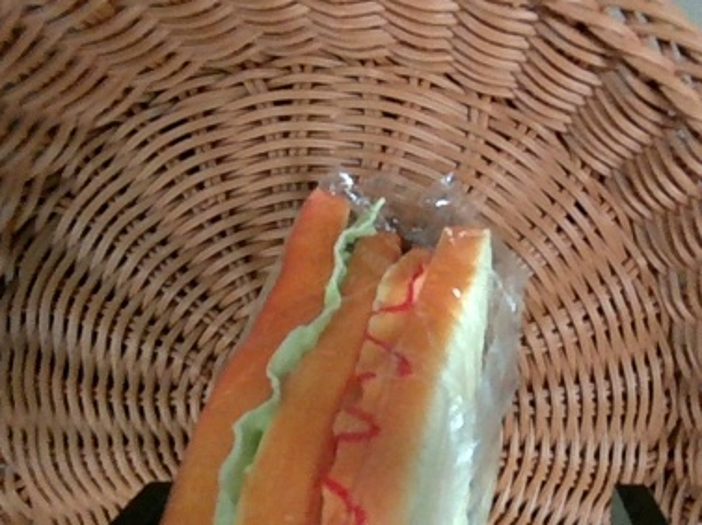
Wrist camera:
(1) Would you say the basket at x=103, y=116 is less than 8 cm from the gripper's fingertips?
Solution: No.
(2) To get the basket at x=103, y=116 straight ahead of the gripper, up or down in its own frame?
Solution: Up.
